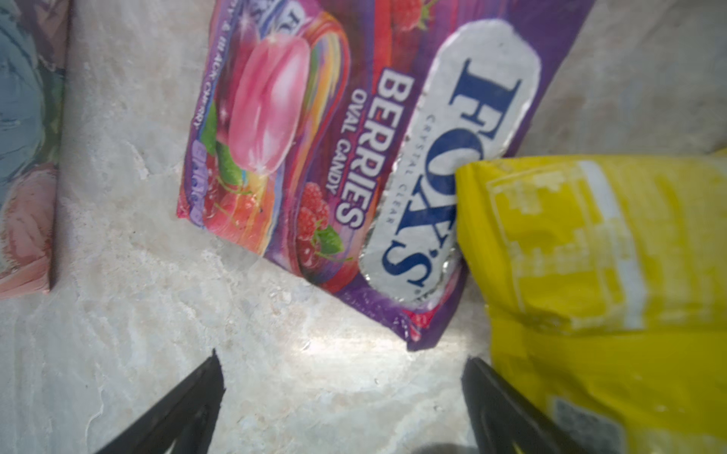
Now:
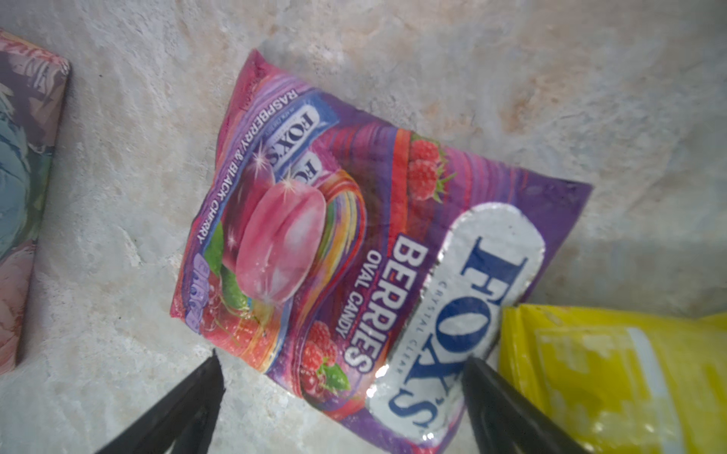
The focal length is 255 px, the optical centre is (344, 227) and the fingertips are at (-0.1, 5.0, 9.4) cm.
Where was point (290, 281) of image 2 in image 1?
[280, 141]
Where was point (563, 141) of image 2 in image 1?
out of view
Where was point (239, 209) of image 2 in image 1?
[228, 79]
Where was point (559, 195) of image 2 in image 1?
[557, 5]
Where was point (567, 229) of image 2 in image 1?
[567, 45]
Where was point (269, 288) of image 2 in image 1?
[261, 154]
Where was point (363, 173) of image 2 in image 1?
[346, 11]
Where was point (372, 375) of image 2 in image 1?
[364, 230]
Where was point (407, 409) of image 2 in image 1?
[400, 265]
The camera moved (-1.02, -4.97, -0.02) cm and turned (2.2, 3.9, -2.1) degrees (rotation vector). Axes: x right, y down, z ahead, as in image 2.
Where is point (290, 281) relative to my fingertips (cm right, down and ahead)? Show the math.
In image 1: (280, 141)
Lens distortion: small
With the camera's turn undone = (280, 141) rotated by (-2.2, -3.9, 2.1) degrees = (265, 148)
Parallax in y = 148 - 281 = -133 px
Pixels from centre = 148 - 227 = -79 px
Depth = (focal length * move down - pixels from centre * move ahead) / parallax = (255 * (-4.97) - (-79) * (-0.02)) / (-133) = (-1267.35 - 1.58) / (-133) = -1268.93 / (-133) = 9.5 cm
Right of the camera = (x - centre x) * depth / focal length = (290 - 344) * 9.5 / 255 = -2.0 cm
Down from the camera = (y - centre y) * depth / focal length = (281 - 227) * 9.5 / 255 = 2.0 cm
From the fingertips = (right, down, depth) - fingertips = (-2.0, 2.0, 9.5) - (-0.1, 5.0, 9.4) = (-1.9, -3.0, 0.1) cm
Is that point where the fingertips would close? no
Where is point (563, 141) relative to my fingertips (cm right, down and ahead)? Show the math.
In image 1: out of view, so can't triangulate
Estimated depth: about 10.3 cm
Right of the camera: about 8.9 cm
Down from the camera: about -3.3 cm
From the fingertips = (right, down, depth) - fingertips = (8.9, -3.3, 10.3) - (-0.1, 5.0, 9.4) = (9.0, -8.3, 0.9) cm
Is that point where the fingertips would close? no
